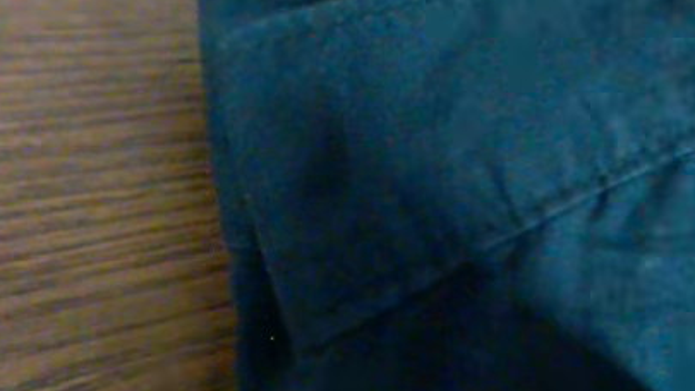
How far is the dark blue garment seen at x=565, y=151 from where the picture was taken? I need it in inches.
around 4.7in
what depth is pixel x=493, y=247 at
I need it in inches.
around 4.4in
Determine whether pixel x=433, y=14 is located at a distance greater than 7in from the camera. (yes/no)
no
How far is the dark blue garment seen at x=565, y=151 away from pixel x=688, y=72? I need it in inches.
around 1.6in
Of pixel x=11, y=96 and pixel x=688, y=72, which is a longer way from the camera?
pixel x=688, y=72
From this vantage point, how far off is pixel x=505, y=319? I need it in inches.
around 4.3in
